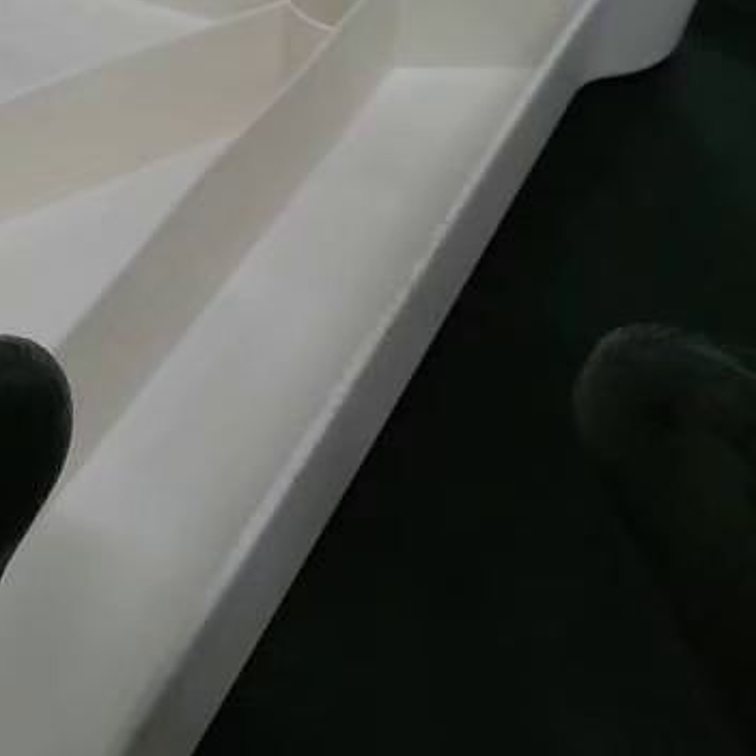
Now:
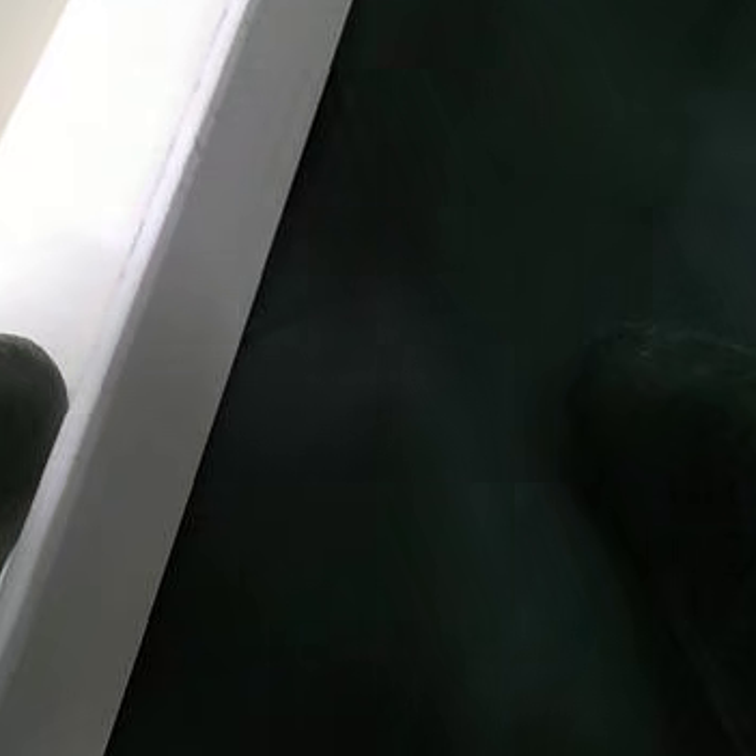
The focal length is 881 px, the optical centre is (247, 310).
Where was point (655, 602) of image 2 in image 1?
on the gripper
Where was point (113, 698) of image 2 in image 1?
out of view
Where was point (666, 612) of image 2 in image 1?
on the gripper
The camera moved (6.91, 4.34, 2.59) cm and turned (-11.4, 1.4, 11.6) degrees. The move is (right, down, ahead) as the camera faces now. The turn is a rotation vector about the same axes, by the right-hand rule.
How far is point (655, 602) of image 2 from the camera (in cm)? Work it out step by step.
In image 1: it moves with the camera, so can't triangulate
Depth ≈ 8.7 cm
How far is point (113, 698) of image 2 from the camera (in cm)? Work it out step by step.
In image 1: out of view, so can't triangulate
Depth ≈ 9.2 cm
